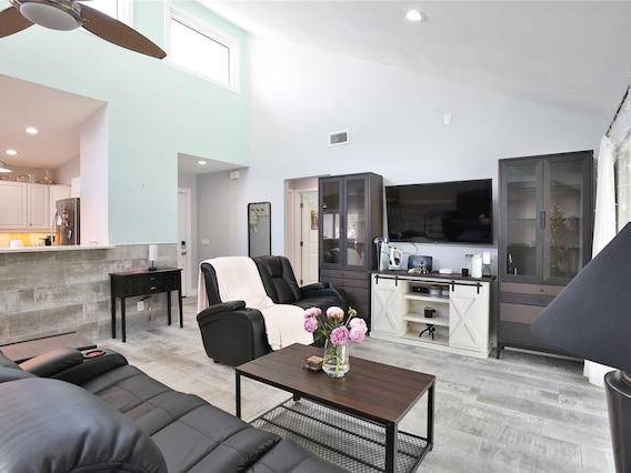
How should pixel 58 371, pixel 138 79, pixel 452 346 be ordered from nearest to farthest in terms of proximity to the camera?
pixel 58 371, pixel 452 346, pixel 138 79

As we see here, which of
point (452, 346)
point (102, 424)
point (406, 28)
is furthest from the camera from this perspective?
point (452, 346)

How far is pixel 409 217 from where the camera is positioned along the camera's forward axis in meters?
4.50

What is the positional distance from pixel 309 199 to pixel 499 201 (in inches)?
128

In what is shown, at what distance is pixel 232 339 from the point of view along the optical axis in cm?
333

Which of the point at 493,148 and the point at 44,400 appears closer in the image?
the point at 44,400

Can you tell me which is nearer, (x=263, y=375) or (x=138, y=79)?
(x=263, y=375)

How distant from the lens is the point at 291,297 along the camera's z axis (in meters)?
4.35

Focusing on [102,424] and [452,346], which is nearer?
[102,424]

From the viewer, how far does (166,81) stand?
5065 millimetres

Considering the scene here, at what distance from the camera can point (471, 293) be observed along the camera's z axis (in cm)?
379

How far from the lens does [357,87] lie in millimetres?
5090

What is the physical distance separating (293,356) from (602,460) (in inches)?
75.3

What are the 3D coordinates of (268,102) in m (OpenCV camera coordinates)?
(-0.81, -2.30, 6.10)

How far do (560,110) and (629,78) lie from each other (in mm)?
1556

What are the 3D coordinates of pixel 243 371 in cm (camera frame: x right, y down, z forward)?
(-45, 85, 223)

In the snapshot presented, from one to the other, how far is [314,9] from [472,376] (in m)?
3.46

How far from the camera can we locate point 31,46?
148 inches

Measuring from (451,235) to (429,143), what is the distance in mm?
1228

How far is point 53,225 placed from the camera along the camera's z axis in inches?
256

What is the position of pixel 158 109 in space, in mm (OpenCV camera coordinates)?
(-2196, -1780, 4980)

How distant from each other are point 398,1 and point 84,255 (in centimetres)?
428

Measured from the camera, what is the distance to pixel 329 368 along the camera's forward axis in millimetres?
2148
